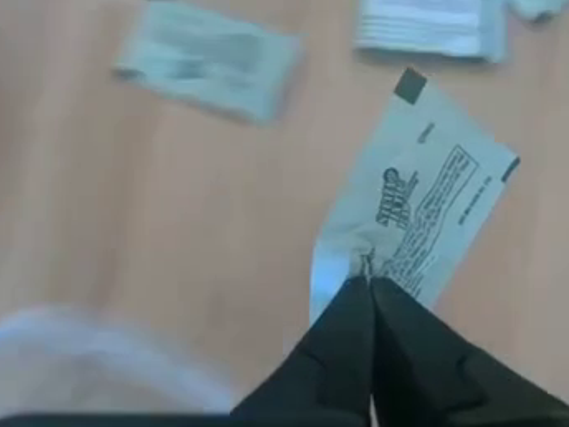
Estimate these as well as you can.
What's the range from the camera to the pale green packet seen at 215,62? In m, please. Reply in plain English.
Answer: 0.197 m from the camera.
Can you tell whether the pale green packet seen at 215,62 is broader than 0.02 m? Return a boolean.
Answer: true
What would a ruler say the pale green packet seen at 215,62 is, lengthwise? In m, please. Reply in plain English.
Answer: I'd guess 0.061 m.
